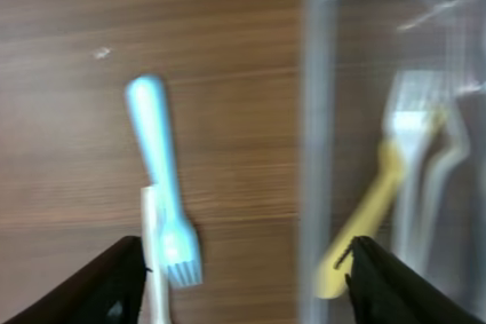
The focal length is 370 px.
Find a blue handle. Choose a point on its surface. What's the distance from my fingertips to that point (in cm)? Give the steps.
Where the fingertips would meet: pixel (247, 253), depth ≈ 9.5 cm
Blue handle: pixel (144, 88), depth ≈ 26.4 cm
Ahead = object depth − fingertip depth = 26.4 − 9.5 = 16.9 cm
Right of the fingertips ≈ -7.5 cm
Down from the fingertips ≈ -5.7 cm
Distance = √(ahead² + right² + down²) = √(16.9² + (-7.5)² + (-5.7)²) = 19.3 cm
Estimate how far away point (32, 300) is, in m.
0.275
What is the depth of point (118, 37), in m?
0.269
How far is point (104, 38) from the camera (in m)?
0.269
